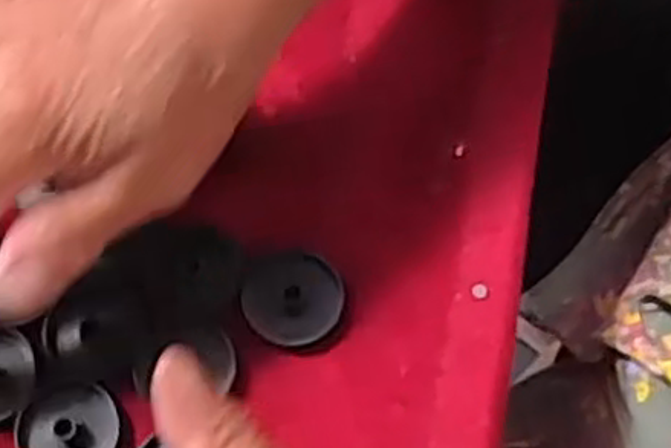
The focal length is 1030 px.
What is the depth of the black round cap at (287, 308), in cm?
34.6
